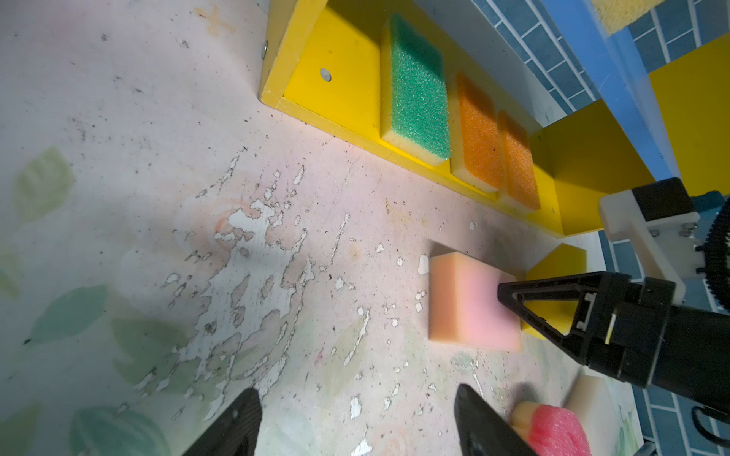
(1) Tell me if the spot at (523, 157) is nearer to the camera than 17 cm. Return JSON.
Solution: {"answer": false}
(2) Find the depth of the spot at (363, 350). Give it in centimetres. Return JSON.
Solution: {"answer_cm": 18.7}
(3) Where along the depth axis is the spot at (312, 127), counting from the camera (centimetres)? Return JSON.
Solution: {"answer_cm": 19.7}
